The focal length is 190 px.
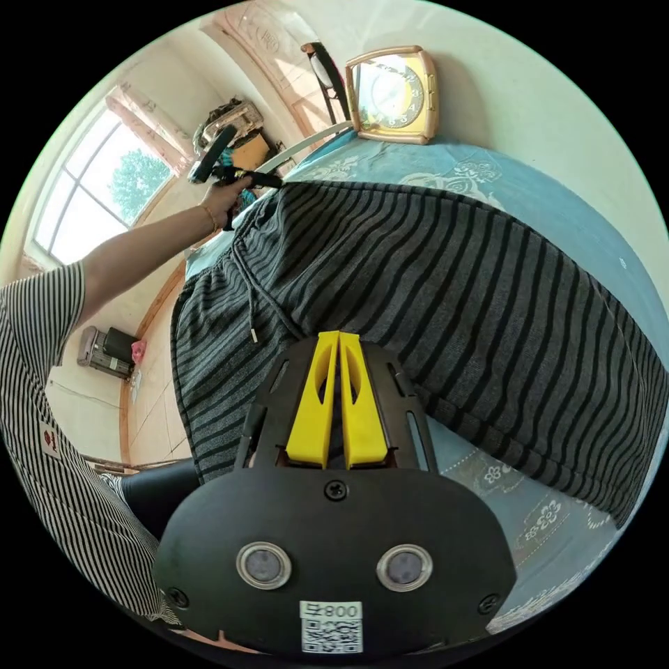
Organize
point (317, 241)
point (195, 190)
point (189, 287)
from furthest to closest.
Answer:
point (195, 190) > point (189, 287) > point (317, 241)

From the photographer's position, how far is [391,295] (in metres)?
0.238

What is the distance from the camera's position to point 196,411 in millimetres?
321

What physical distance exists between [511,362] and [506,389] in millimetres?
32

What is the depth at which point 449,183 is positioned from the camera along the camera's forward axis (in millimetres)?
303

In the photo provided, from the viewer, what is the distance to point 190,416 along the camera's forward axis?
324 millimetres

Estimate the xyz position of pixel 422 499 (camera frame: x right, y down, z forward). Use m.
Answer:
(0.025, 0.046, 0.041)

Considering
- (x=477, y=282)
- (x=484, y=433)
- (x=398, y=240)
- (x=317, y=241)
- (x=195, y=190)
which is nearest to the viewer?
(x=484, y=433)

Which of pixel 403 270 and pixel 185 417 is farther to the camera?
pixel 185 417

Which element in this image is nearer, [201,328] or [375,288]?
[375,288]

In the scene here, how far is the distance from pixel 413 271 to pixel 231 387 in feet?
1.093

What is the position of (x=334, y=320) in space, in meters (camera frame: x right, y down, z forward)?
(-0.002, -0.024, 0.252)

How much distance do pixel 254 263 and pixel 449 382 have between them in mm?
424

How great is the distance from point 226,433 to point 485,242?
50.5 centimetres

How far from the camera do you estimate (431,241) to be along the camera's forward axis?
254 millimetres

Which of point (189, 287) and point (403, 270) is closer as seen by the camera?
point (403, 270)

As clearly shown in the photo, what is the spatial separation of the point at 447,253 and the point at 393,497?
29.6cm

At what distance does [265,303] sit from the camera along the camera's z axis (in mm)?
315

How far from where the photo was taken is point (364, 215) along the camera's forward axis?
1.051 ft

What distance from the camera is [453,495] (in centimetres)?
4.1

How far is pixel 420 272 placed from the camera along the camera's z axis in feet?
0.762

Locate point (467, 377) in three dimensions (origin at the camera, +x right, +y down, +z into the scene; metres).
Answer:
(0.140, 0.040, 0.178)

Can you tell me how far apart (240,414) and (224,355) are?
0.110 metres
